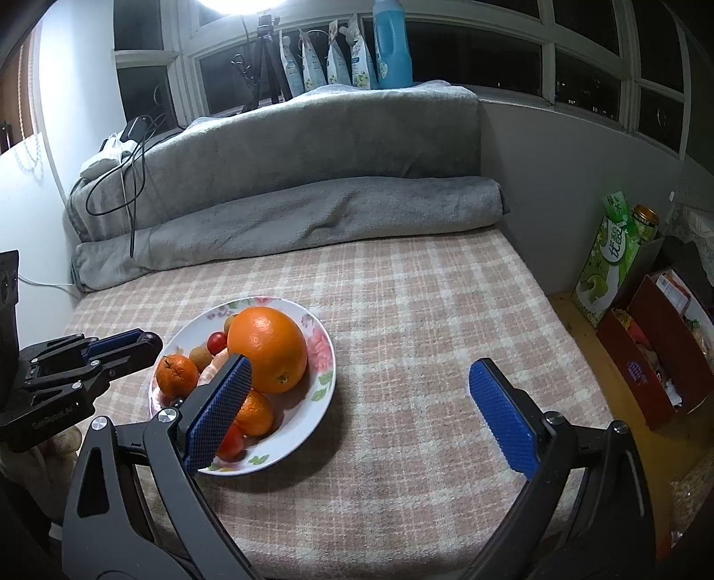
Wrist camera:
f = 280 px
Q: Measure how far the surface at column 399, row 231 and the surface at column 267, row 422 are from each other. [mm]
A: About 286 millimetres.
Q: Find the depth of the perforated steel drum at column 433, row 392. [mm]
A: I can't find the perforated steel drum in this picture.
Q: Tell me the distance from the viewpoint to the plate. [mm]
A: Looks like 193 millimetres.
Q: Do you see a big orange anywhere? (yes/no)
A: Yes
